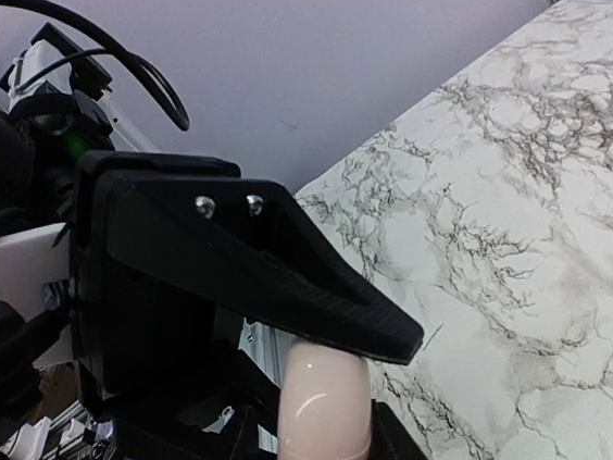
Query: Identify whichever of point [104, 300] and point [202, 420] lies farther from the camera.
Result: From the camera's viewpoint, the farther of point [104, 300] and point [202, 420] is point [202, 420].
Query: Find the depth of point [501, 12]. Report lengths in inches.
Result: Point [501, 12] lies at roughly 23.3 in from the camera.
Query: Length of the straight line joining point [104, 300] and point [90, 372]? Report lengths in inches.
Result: A string stretched from point [104, 300] to point [90, 372] would measure 1.3 in.
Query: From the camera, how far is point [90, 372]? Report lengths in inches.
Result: In this image, the depth of point [90, 372] is roughly 4.1 in.
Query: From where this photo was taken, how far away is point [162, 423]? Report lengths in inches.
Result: The depth of point [162, 423] is 4.1 in.
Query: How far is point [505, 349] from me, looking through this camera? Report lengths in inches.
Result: The z-distance from the camera to point [505, 349] is 9.5 in.
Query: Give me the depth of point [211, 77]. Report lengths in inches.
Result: The distance between the camera and point [211, 77] comes out to 23.8 in.
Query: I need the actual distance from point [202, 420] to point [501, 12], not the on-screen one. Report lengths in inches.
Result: The actual distance between point [202, 420] and point [501, 12] is close to 31.9 in.
